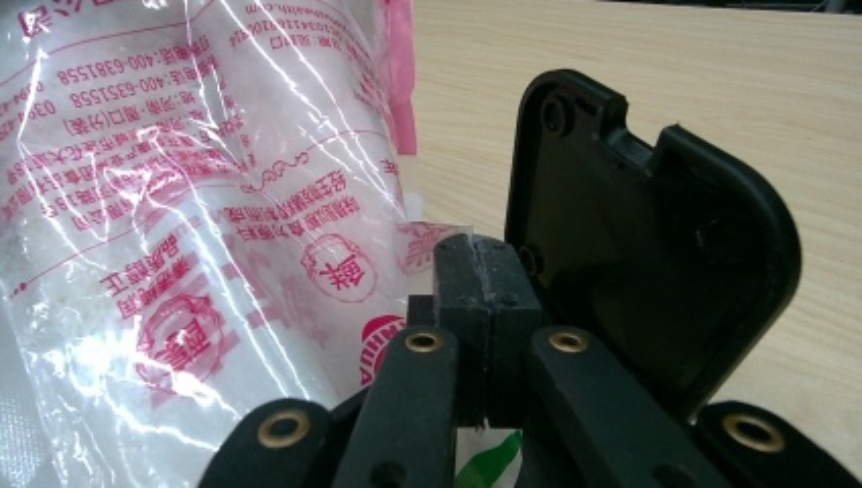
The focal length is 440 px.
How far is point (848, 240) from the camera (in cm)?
22.7
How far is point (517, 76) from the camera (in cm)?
41.1
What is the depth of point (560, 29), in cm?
45.2
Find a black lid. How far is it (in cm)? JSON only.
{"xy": [651, 230], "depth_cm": 8.9}
